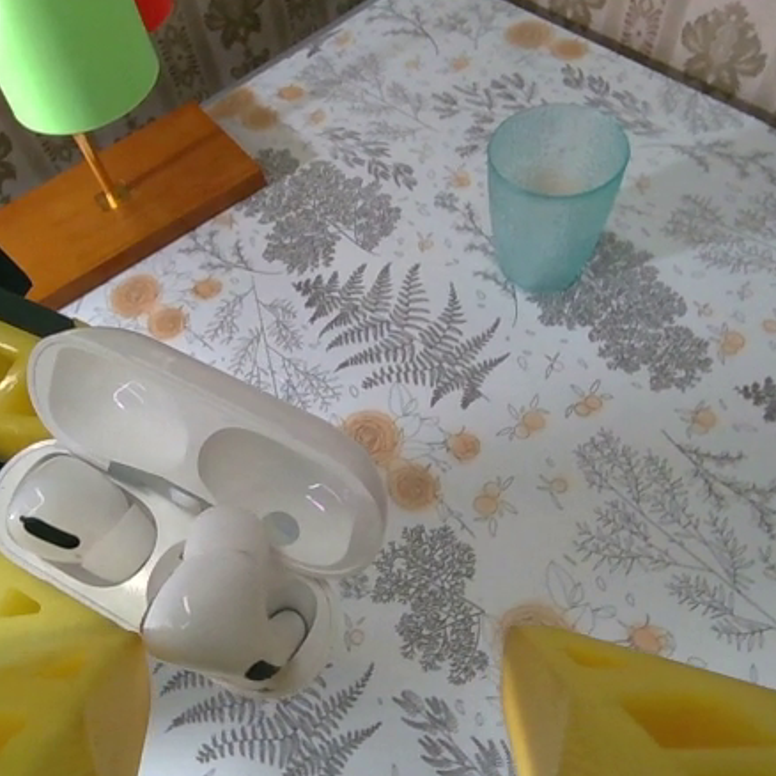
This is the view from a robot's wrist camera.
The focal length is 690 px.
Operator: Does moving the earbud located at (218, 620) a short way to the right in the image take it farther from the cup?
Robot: no
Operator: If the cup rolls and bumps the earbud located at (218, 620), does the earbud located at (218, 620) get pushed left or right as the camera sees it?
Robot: left
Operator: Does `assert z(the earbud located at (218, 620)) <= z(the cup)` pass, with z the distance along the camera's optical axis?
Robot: yes
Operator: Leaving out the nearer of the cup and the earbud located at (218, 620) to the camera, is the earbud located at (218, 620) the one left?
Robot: no
